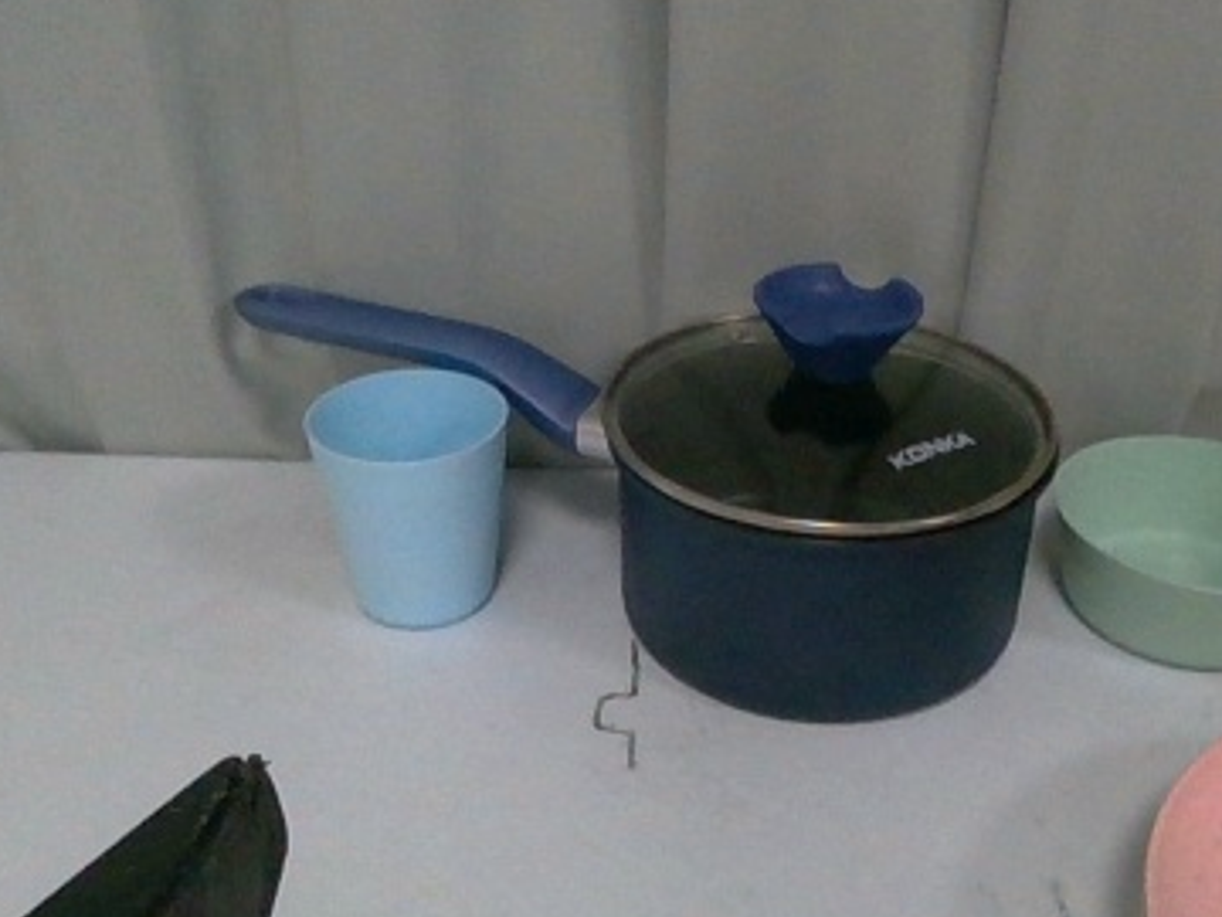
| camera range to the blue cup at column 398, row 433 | 55.9cm |
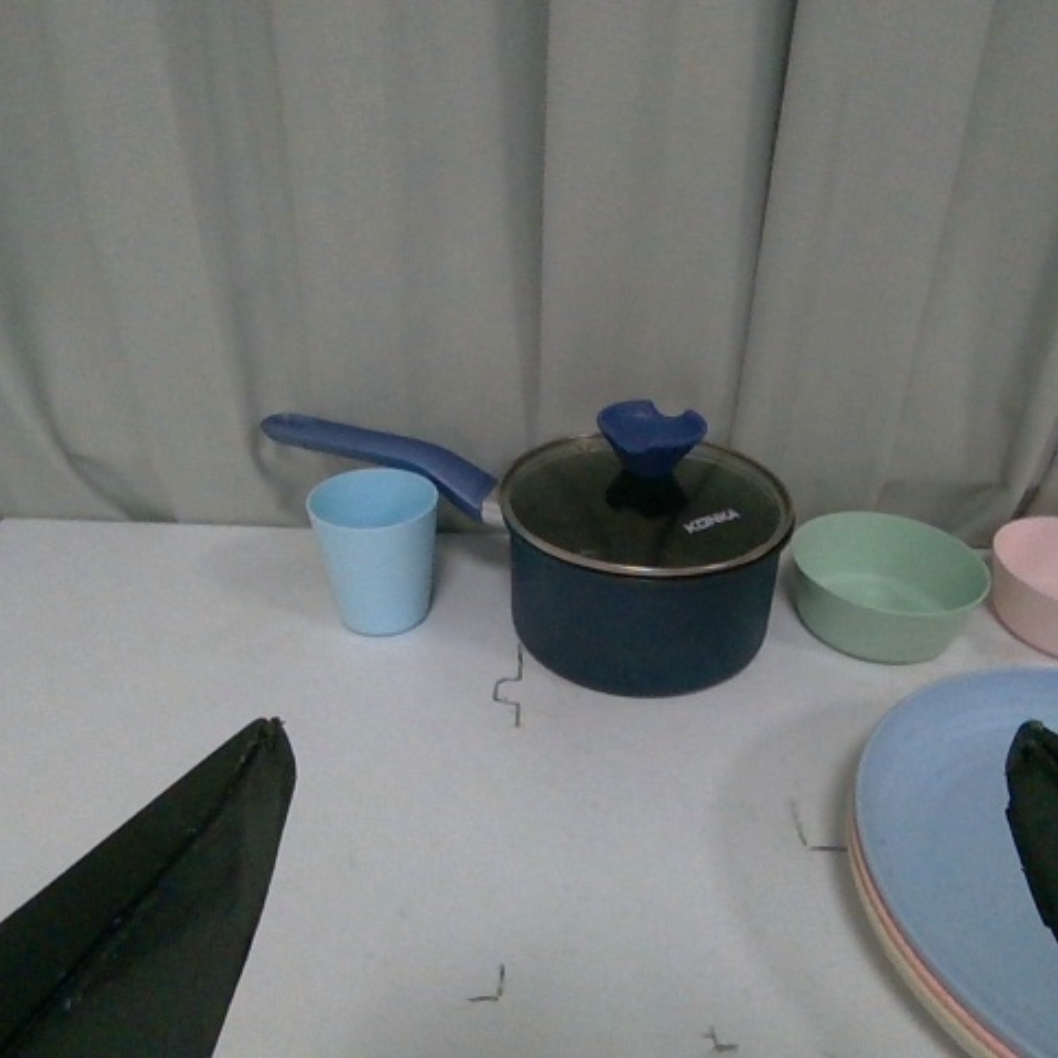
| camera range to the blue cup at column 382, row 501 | 56.2cm |
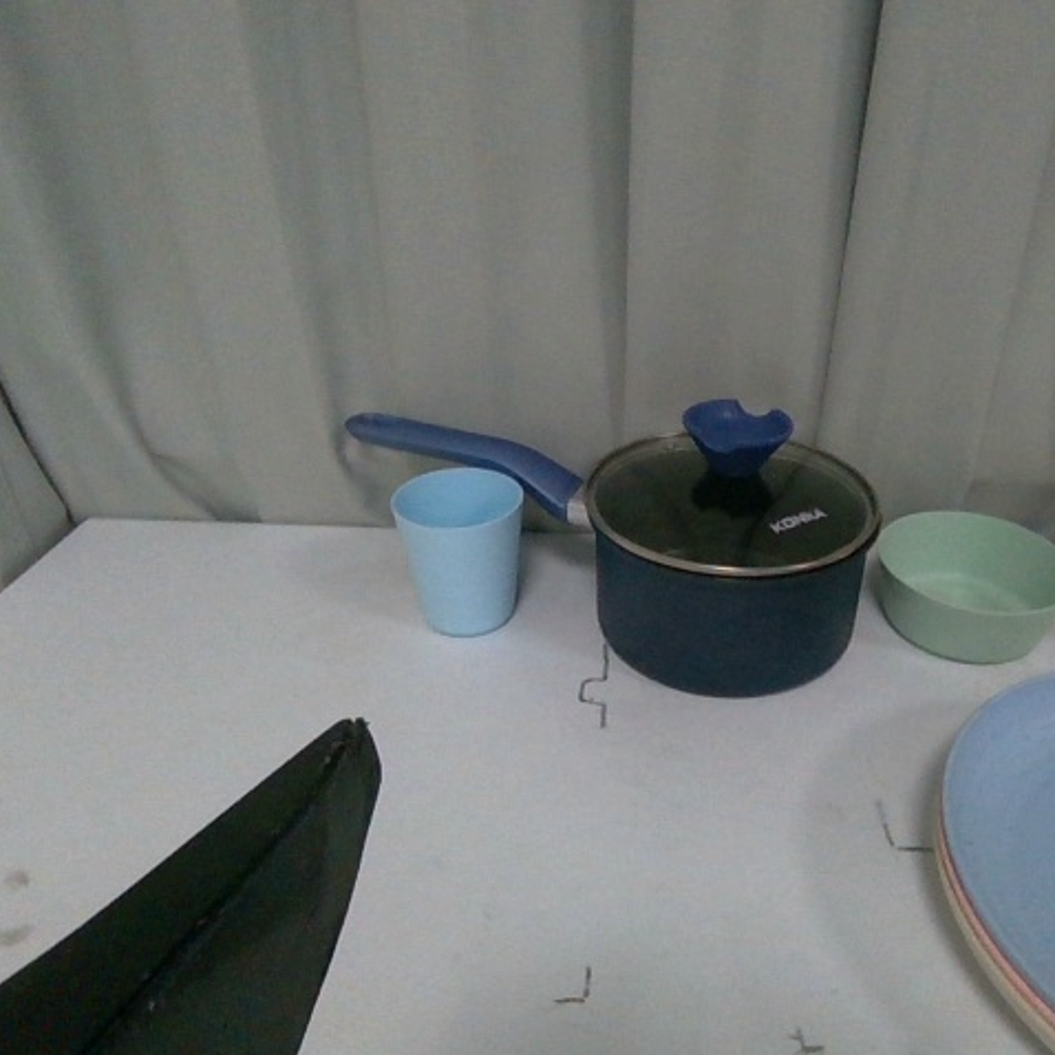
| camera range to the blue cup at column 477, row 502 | 56.0cm |
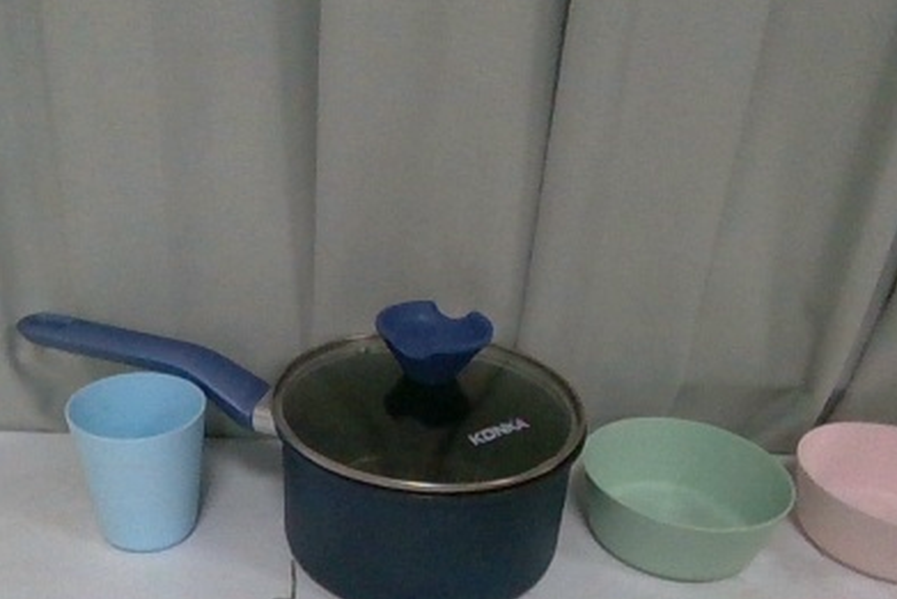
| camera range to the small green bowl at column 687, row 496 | 58.4cm |
